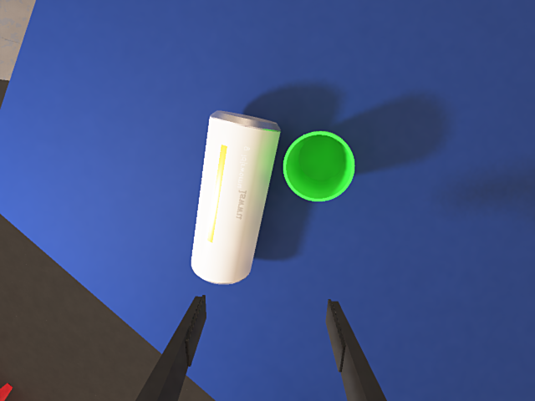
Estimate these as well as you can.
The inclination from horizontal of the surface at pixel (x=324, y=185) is 84 degrees.
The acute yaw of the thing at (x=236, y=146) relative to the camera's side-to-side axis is 78 degrees.
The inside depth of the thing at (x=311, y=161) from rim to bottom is 5 centimetres.
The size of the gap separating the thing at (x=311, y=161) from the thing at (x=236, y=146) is 1 centimetre.
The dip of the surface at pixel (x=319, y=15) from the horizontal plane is 0 degrees.
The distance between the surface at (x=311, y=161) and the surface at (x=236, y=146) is 7 centimetres.
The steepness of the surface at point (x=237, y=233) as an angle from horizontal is 35 degrees.
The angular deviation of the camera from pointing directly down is 21 degrees.
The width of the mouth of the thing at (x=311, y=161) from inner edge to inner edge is 4 centimetres.
